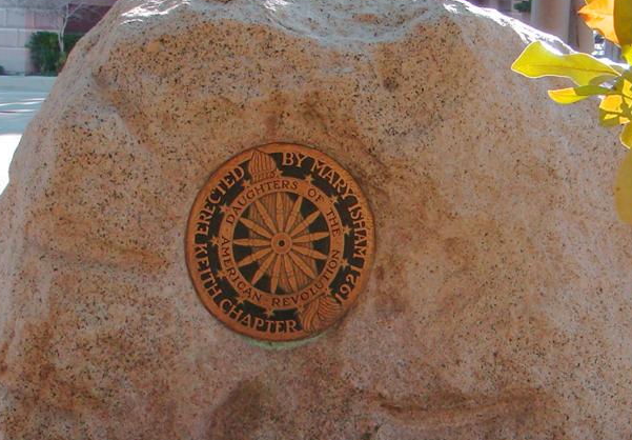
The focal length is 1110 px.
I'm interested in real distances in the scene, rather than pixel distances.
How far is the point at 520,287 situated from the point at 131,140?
1527 millimetres

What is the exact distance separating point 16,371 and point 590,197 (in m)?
2.22

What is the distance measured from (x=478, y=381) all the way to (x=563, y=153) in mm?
928

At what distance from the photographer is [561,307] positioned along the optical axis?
13.7ft

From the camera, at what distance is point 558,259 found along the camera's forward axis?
4.18 m

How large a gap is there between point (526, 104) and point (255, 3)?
1.09m

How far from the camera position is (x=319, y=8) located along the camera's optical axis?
4.33 m

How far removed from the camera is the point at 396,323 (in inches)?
163

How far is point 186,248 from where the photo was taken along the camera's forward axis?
396 centimetres

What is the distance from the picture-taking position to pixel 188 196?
394 centimetres

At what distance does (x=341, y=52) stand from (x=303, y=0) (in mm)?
405

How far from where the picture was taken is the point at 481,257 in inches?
163

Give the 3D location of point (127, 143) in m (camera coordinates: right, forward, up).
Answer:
(-0.65, 3.85, 0.26)

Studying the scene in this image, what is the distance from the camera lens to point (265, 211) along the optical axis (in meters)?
4.05

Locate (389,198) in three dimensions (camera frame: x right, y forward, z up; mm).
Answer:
(272, 4092, 80)

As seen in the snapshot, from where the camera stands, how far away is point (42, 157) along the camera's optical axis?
3.86m

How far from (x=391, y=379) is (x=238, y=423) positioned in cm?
59

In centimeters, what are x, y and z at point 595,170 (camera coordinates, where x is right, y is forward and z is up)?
(109, 431, 19)
